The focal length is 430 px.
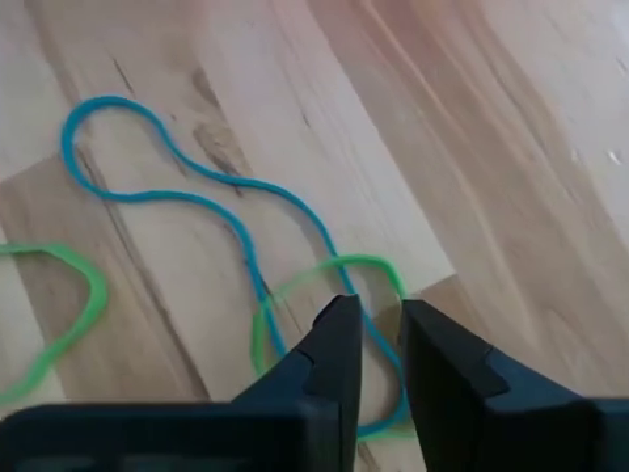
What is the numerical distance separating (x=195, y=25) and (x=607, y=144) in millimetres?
147

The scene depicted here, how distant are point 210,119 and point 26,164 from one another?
0.068 m

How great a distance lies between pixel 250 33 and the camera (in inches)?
6.03

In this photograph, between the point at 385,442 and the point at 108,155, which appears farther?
the point at 108,155

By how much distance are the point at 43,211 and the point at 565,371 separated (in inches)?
7.01

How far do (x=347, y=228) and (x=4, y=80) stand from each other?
0.455 ft

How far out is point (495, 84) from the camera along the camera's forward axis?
13.8cm

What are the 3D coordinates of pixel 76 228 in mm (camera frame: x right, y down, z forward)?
(-81, -2, 151)

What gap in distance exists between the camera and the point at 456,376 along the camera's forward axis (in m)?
0.064

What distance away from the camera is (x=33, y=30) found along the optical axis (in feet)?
0.541

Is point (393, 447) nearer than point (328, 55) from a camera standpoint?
Yes

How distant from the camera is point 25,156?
0.157 meters

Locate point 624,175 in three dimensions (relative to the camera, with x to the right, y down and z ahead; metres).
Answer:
(0.098, -0.019, 0.127)

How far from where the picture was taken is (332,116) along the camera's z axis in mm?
144

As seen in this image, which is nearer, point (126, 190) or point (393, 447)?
point (393, 447)

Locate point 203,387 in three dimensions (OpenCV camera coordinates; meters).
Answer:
(-0.035, 0.048, 0.136)

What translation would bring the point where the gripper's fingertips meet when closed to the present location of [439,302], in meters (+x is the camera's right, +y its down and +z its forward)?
(0.021, 0.002, 0.022)

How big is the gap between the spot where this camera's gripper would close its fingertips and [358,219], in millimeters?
38

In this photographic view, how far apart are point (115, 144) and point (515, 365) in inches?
5.67

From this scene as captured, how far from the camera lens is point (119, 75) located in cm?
15.7

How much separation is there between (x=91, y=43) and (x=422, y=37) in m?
0.120

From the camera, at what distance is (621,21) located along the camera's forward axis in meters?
0.135

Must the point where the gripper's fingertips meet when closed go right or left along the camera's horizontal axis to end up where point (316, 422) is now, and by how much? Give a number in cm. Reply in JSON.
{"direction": "left", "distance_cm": 1.8}

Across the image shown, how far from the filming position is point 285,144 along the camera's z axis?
145 mm

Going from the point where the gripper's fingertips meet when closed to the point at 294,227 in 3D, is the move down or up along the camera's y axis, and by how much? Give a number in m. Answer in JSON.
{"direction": "up", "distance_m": 0.022}
